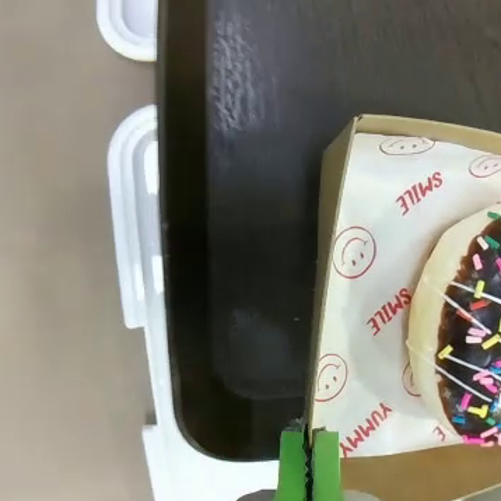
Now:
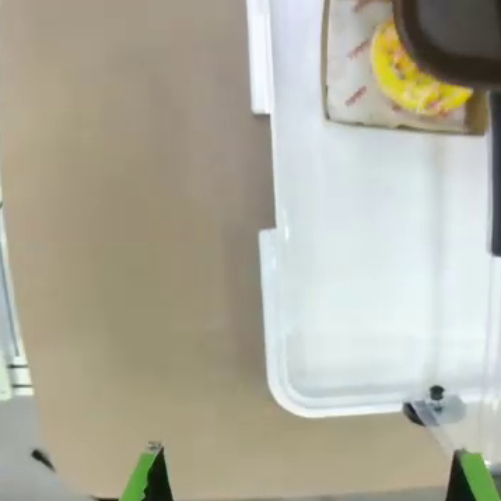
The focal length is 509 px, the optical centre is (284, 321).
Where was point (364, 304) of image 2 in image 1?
[243, 474]
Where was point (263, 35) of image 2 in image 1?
[129, 248]
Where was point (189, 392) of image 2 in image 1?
out of view
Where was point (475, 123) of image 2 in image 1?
hidden
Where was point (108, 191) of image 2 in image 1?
[2, 382]
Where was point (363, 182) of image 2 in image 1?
hidden
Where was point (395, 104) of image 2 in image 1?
hidden
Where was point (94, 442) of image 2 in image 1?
out of view
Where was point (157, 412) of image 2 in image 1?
out of view
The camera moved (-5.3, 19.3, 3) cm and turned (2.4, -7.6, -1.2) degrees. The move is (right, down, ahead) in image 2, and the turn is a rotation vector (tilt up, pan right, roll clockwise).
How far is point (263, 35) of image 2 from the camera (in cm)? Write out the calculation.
In image 1: (129, 248)
Lens distortion: too large to triangulate
Depth ~ 37.4 cm
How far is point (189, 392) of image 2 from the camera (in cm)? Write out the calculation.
In image 1: out of view, so can't triangulate
Depth ~ 50.2 cm
